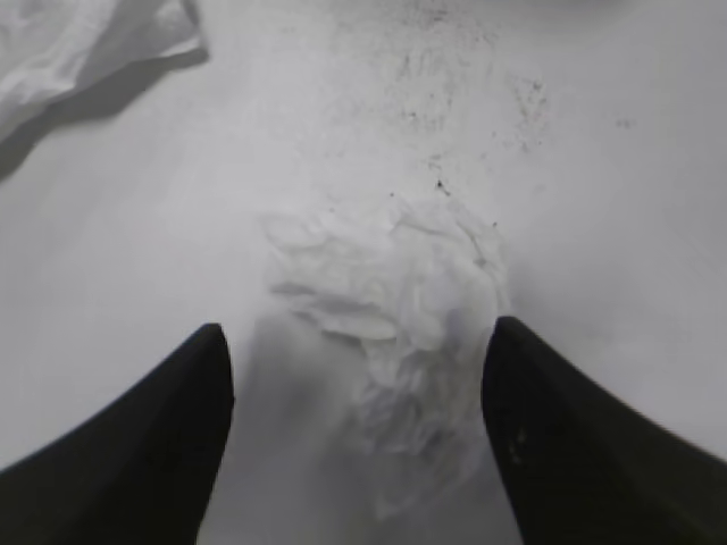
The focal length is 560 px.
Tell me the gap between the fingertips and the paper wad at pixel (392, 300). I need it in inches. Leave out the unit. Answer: 0.8
